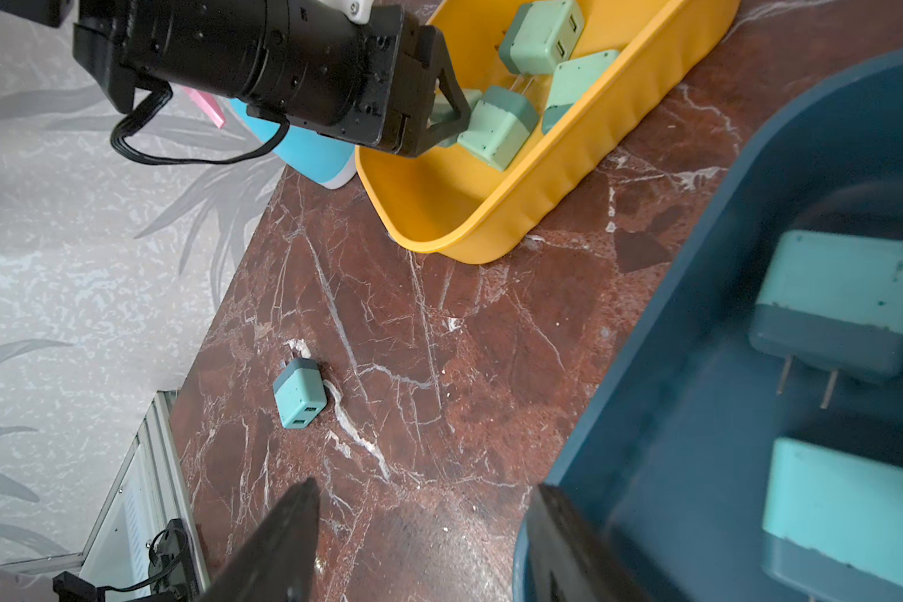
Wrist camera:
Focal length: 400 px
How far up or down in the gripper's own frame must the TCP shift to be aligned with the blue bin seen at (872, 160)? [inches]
up: 2.2in

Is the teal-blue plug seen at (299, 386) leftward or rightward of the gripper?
left

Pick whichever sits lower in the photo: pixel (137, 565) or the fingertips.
pixel (137, 565)

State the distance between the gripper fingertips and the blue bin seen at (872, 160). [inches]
approx. 8.3in

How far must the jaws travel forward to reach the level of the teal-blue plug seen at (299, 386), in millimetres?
approx. 204mm

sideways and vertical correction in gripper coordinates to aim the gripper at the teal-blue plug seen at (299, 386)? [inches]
left: 4.2in, then down: 5.7in

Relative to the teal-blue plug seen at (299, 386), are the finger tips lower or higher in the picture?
lower

